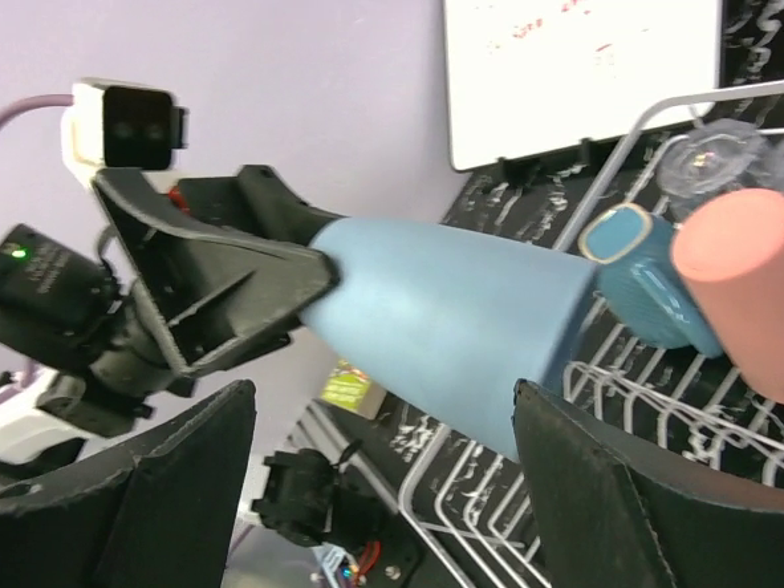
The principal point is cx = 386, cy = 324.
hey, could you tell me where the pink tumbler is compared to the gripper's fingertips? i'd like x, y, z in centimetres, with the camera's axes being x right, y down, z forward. 18.5, -5.7, 11.7
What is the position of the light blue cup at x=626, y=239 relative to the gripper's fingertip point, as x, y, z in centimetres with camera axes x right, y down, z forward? 17.2, -7.9, 21.5
